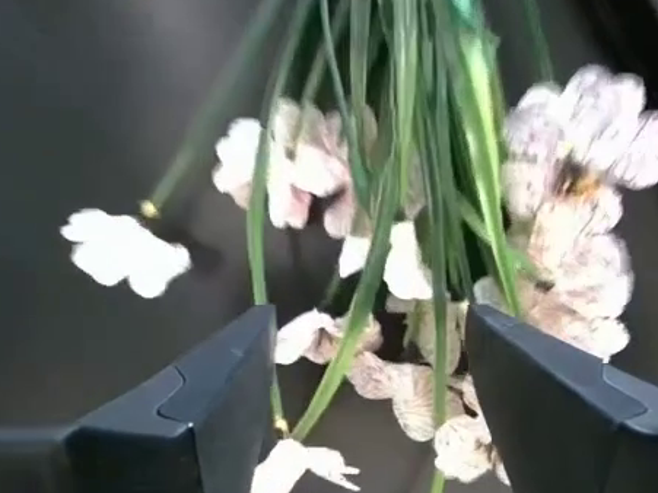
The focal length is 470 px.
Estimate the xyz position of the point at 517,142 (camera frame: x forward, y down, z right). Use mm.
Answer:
(114, -25, 46)

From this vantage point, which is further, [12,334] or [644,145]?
[12,334]

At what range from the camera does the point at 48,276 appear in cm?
15.5

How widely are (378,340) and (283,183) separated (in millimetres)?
51

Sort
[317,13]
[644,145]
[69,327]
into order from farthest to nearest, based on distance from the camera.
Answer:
[69,327]
[317,13]
[644,145]

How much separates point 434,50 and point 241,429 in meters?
0.098

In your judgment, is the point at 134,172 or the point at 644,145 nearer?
the point at 644,145

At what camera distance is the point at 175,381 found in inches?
2.69

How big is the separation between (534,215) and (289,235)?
66 mm

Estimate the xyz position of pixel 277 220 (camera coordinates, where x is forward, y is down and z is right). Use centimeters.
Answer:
(13.5, -0.7, -1.4)

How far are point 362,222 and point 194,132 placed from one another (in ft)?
0.200

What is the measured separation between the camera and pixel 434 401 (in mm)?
123

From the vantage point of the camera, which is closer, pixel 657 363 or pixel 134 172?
pixel 657 363

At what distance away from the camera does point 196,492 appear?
0.060 m

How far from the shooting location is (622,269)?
0.379 ft

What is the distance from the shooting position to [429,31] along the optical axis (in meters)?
0.119

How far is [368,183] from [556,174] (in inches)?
1.83

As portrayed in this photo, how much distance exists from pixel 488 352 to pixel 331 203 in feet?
0.201

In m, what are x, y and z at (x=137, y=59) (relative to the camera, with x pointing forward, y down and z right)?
(0.149, -0.059, -0.060)

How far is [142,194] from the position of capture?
0.149 meters

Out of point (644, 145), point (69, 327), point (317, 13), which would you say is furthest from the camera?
point (69, 327)

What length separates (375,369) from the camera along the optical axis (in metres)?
0.126

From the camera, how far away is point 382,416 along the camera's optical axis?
139 mm
